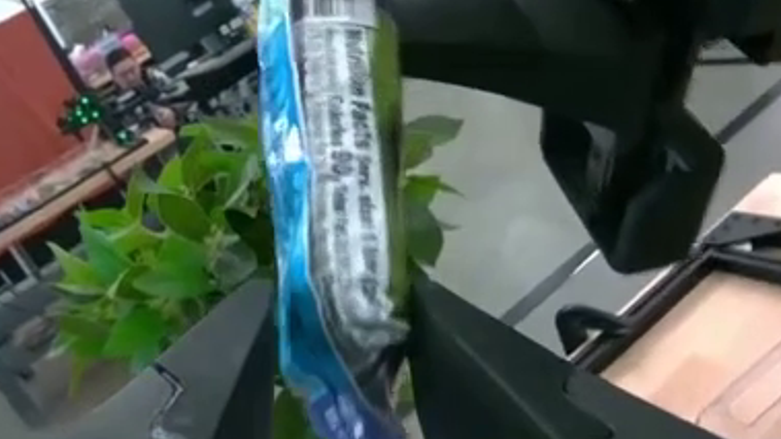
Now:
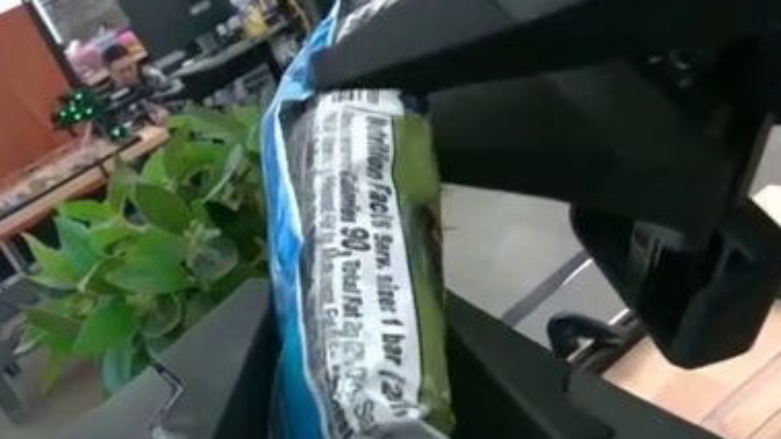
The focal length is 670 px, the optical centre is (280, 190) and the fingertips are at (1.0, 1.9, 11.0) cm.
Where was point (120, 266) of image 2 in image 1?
[145, 273]
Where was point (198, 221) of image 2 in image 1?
[217, 227]
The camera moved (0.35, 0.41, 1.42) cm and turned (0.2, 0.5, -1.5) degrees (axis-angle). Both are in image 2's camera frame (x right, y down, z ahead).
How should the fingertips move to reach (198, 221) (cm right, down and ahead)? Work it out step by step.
Match in image 1: (217, 227)
Lens distortion: small
Corrected for the turn = (217, 227) rotated by (-0.2, -0.5, 1.5) degrees = (210, 228)
Disparity in x = 210 - 198 = 12 px
Pixels from centre = 210 - 280 = -70 px
Depth = (focal length * move right - pixels from centre * move ahead) / disparity = (670 * 0.35 - (-70) * 1.42) / 12 = (234.5 - (-99.4)) / 12 = 333.9 / 12 = 27.8 cm
Right of the camera = (x - centre x) * depth / focal length = (198 - 280) * 27.8 / 670 = -3.4 cm
Down from the camera = (y - centre y) * depth / focal length = (221 - 190) * 27.8 / 670 = 1.3 cm
Offset = (right, down, depth) - fingertips = (-3.4, 1.3, 27.8) - (1.0, 1.9, 11.0) = (-4.4, -0.6, 16.8) cm
Is that point where the fingertips would close? no
